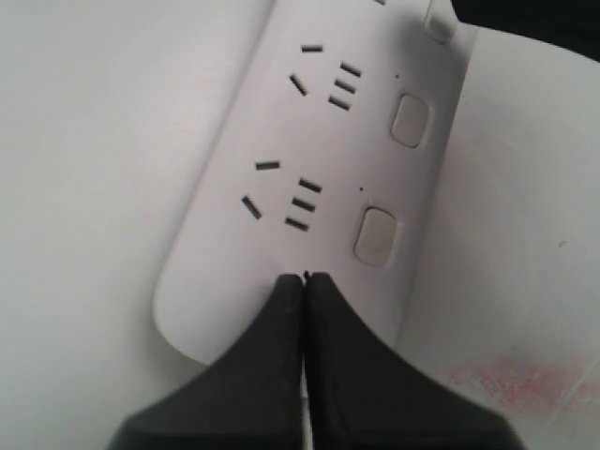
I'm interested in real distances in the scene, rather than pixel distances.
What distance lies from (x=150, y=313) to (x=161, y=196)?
37mm

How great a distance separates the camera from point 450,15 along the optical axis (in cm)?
17.5

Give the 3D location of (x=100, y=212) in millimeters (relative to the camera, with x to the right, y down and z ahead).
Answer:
(-61, 3, 144)

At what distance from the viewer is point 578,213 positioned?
0.208 meters

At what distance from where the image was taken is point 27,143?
141 mm

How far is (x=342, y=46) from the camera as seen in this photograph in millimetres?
158

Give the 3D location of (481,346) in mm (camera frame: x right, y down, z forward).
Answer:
(70, 55, 179)

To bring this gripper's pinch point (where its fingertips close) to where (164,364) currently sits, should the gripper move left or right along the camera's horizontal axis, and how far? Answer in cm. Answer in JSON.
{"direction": "left", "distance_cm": 4.3}

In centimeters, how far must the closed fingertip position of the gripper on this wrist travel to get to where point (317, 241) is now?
3.1

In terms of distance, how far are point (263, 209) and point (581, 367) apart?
0.499 feet

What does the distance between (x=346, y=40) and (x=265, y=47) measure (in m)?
0.028

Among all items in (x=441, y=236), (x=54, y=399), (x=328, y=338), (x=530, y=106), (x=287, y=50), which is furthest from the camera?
(x=530, y=106)

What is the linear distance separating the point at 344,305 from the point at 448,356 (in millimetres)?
95

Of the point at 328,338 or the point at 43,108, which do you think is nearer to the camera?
the point at 328,338

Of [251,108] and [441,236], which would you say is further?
[441,236]

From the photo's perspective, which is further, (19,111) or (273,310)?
(19,111)

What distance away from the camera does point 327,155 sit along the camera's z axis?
5.78 inches

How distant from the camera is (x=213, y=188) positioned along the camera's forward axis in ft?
0.461

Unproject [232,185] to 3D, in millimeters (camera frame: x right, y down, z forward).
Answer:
(-20, -6, 140)

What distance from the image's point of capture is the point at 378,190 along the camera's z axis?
0.152 metres

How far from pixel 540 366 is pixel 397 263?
0.086 meters

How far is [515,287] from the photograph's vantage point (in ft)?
0.620

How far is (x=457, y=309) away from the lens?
7.03 inches

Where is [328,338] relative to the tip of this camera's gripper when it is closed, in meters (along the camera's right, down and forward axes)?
(0.004, -0.007, -0.036)

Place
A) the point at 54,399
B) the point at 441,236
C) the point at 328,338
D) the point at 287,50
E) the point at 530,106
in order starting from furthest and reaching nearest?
the point at 530,106
the point at 441,236
the point at 287,50
the point at 54,399
the point at 328,338

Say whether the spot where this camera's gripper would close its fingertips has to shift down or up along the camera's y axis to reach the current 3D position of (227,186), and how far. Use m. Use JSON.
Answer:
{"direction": "up", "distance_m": 0.037}

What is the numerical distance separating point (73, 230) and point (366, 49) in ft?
0.368
